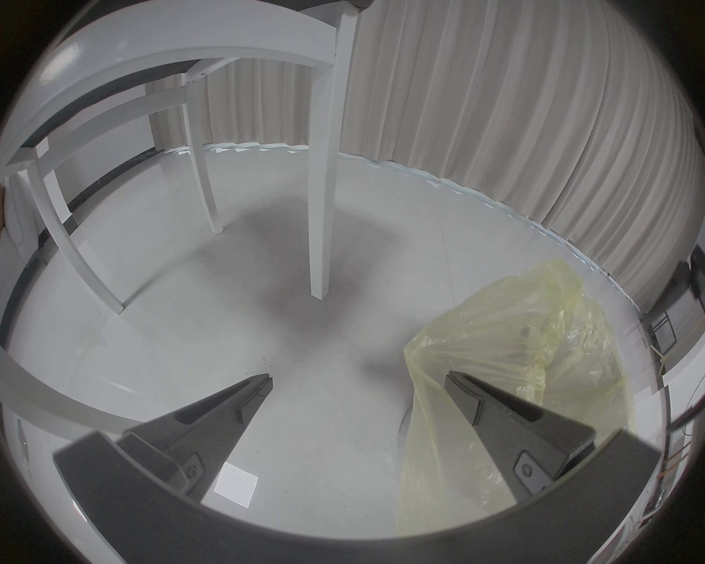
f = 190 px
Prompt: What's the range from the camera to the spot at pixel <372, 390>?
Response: ~28.0 centimeters

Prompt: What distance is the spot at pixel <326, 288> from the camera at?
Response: ~36.6 centimeters

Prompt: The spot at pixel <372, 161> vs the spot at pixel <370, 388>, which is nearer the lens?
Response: The spot at pixel <370, 388>

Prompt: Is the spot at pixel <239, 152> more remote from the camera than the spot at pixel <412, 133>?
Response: Yes

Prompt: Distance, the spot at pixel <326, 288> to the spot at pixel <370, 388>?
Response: ~19.6 centimeters

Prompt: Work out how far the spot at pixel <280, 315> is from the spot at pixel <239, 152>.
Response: ~134.7 centimeters

